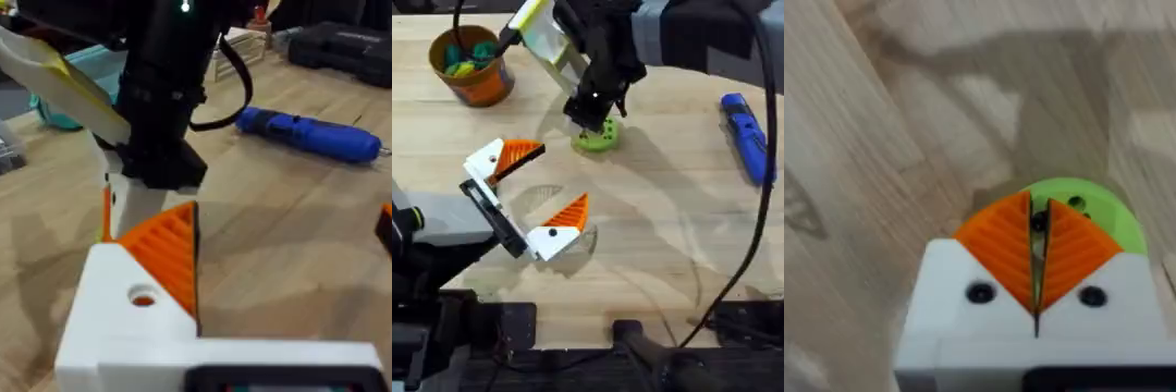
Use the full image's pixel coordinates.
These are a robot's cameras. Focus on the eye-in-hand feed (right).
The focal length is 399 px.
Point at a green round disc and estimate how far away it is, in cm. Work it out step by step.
Position in the image: (1109, 213)
Opposite edges: (1032, 183), (1142, 231)
Span in the image = √((1142 − 1032)² + (231 − 183)²) = 120 px
Real span ≈ 6.1 cm
Depth = focal length × real span / span in the image = 399 × 6.1 / 120 = 20.3 cm
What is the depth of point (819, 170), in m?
0.221
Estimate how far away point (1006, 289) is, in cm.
14.1
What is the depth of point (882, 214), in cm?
22.8
